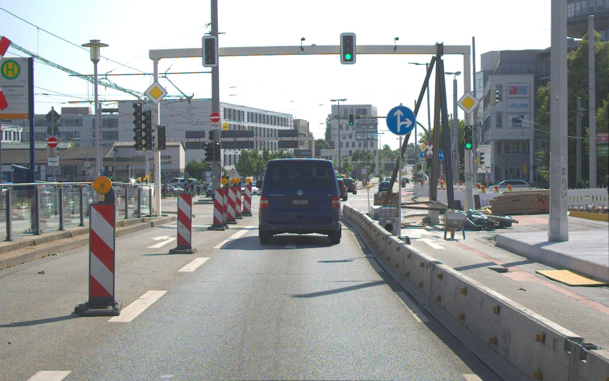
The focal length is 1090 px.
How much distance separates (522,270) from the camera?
18813 millimetres

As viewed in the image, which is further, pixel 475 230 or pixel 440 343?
pixel 475 230

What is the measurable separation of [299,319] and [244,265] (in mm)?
6951

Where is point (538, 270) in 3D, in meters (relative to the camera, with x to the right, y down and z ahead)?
(4.06, 1.42, 18.73)

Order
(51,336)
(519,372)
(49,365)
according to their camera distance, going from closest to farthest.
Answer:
(519,372)
(49,365)
(51,336)

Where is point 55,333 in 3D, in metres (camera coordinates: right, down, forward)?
(-2.39, 1.41, 10.51)

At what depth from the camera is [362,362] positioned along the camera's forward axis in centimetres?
882

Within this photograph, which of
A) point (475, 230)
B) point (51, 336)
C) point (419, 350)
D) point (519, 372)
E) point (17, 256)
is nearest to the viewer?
point (519, 372)

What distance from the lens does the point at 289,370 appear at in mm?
8434

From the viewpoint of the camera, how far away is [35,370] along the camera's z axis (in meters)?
8.40

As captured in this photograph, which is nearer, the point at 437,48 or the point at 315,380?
the point at 315,380

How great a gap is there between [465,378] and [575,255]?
36.3ft

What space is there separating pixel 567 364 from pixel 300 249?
53.0 feet

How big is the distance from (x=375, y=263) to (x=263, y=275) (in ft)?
9.96

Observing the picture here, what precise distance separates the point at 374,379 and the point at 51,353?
9.16ft

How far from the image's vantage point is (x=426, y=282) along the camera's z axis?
13.6 metres

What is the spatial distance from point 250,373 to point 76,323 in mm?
3734

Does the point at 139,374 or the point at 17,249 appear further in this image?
the point at 17,249

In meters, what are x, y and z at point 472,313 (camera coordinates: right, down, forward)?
(1.59, 1.18, 10.21)

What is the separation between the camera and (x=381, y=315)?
1192 cm

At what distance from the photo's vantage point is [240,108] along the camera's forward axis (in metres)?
60.9

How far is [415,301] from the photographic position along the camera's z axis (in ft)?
43.4

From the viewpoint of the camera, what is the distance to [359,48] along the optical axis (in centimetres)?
3678
